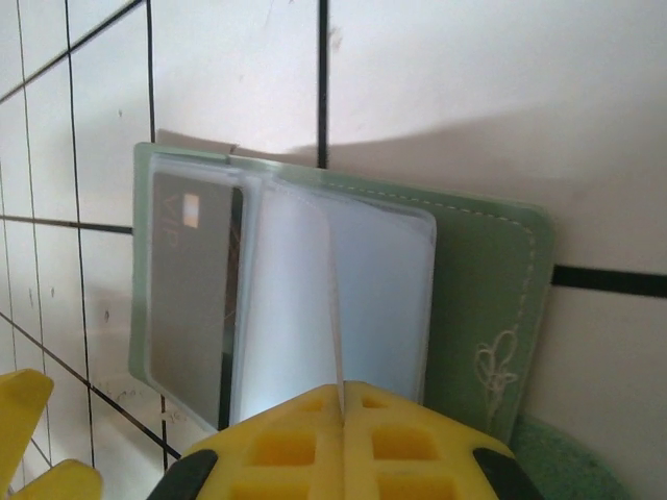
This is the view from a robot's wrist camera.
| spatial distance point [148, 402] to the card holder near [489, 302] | 181 millimeters. |
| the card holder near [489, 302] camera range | 84 millimeters. |
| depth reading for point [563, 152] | 74 millimeters. |
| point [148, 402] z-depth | 201 millimeters. |
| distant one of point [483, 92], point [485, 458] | Point [483, 92]. |
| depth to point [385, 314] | 97 millimeters. |
